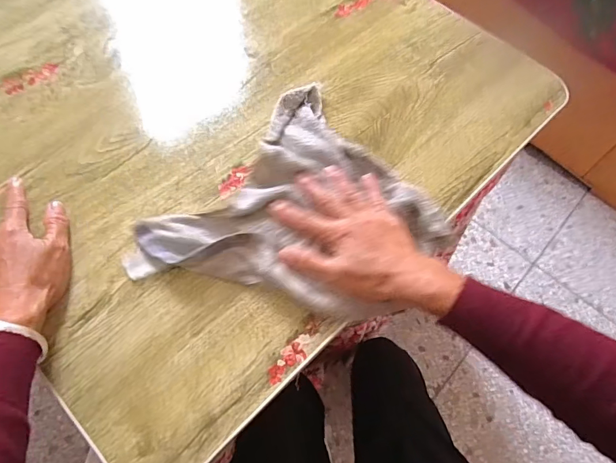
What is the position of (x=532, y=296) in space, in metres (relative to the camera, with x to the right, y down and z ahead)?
(0.647, 0.189, 1.238)

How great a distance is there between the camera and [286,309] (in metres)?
0.39

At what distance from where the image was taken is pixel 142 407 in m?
0.34

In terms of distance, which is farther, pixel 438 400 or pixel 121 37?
pixel 438 400

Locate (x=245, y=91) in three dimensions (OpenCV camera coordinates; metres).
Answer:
(-0.077, -0.170, 0.525)

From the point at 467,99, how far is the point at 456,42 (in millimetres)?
111

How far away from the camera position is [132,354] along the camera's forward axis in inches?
14.04

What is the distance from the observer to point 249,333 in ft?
1.23

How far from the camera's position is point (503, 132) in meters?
0.53

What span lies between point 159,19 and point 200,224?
0.34 m

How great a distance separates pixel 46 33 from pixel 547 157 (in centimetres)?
143.9

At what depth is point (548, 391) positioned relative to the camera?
32.5cm

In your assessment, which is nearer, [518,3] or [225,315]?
[225,315]

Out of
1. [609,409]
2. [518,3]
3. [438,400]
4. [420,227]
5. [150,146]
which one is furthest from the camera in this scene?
[518,3]

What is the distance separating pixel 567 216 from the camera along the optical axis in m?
1.34

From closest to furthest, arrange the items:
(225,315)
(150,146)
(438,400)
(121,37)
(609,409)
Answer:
(609,409)
(225,315)
(150,146)
(121,37)
(438,400)

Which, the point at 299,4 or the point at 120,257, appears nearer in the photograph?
the point at 120,257

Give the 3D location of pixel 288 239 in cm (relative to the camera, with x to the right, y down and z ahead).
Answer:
(-1.9, 0.9, 42.0)

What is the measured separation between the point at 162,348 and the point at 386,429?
1.017 ft

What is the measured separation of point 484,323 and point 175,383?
256mm

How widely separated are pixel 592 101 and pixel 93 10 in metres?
1.28

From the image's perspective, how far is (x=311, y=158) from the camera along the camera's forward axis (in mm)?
460

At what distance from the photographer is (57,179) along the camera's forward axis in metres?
0.44
